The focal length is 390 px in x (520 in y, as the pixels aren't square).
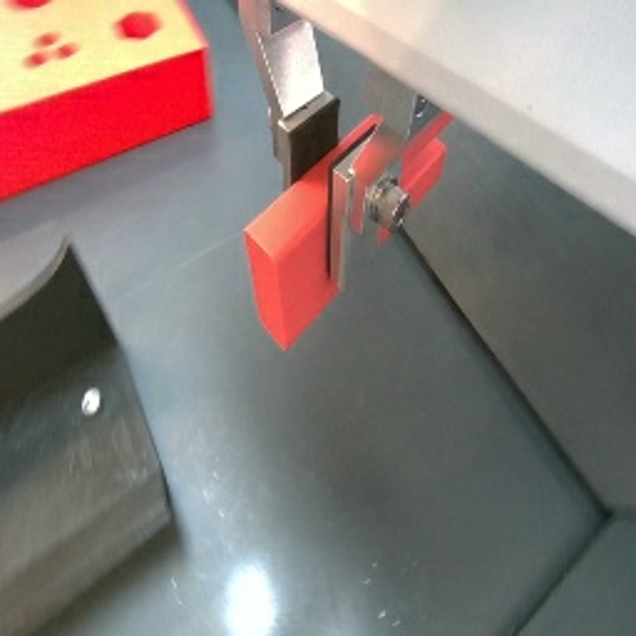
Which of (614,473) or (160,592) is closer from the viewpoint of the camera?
(160,592)

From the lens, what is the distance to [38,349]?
20.8 cm

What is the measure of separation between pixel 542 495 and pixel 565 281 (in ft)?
0.315

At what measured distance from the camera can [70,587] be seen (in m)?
0.160

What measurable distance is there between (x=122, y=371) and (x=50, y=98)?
16.2 centimetres

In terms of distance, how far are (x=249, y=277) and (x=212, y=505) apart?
0.392 feet

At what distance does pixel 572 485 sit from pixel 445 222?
0.483 feet

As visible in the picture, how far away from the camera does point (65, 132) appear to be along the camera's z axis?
0.947 ft

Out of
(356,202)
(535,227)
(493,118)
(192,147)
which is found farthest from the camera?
(192,147)

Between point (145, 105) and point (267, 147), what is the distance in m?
0.100

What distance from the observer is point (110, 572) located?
0.194 metres

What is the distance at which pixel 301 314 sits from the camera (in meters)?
0.148

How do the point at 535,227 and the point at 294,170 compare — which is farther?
the point at 535,227

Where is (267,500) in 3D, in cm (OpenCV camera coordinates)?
(-2.4, 7.6, 21.4)

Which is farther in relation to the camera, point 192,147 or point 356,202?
point 192,147

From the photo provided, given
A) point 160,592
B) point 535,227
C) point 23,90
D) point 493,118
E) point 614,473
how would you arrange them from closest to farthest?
point 493,118 < point 160,592 < point 614,473 < point 535,227 < point 23,90

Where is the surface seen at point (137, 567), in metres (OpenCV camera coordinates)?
(-0.088, 0.096, 0.196)

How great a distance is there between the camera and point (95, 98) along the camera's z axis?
0.286 meters

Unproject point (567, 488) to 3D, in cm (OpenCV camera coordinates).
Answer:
(15.2, 7.6, 22.7)

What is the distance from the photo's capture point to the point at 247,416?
0.234m

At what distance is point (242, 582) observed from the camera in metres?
0.196

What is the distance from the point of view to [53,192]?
29.9cm

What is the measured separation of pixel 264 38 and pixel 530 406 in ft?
0.748
